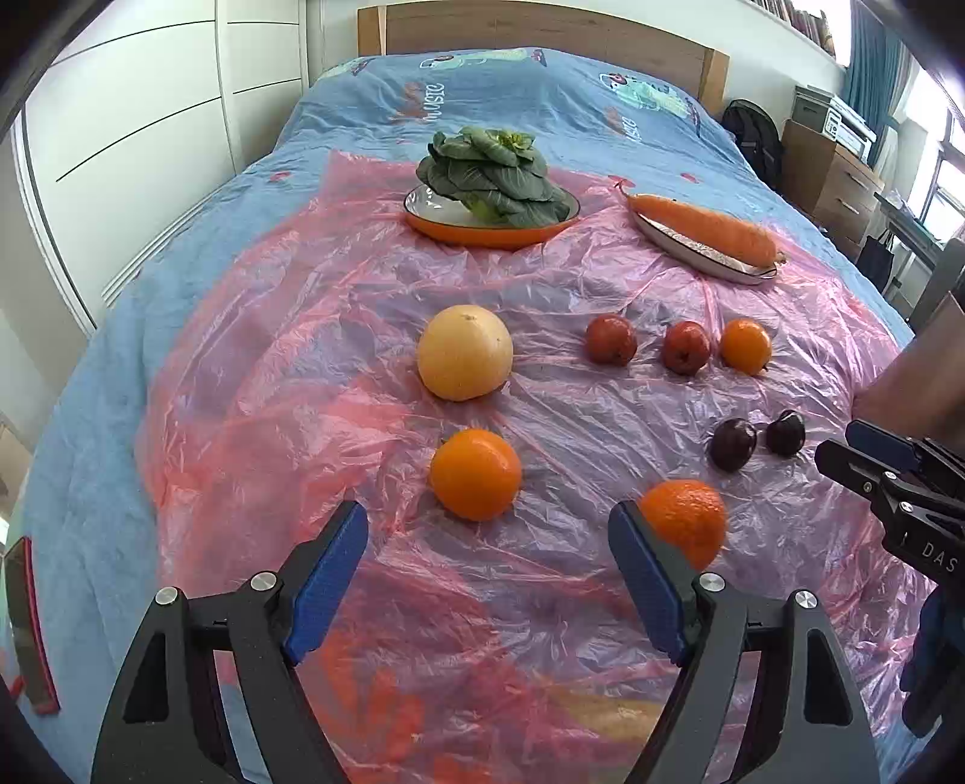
Input: Is pulling the red apple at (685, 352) to the left in the photo a way to move it away from the orange at (474, 472)?
Output: no
Input: Counting pixel columns from the left edge, does the red apple sit in a lower-numbered column than the orange at (474, 472)?
Output: no
Input: If the image were rotated 180 degrees, which side would the plate at (711, 262) be on, right or left?
Output: left
Input: If the image were cropped to keep only x >= width / 2, would the plate at (711, 262) be cut out?
Output: no
Input: Suppose the image is rotated 180 degrees. Which of the red apple or the orange at (474, 472) would end up nearer the bottom edge?
Output: the red apple
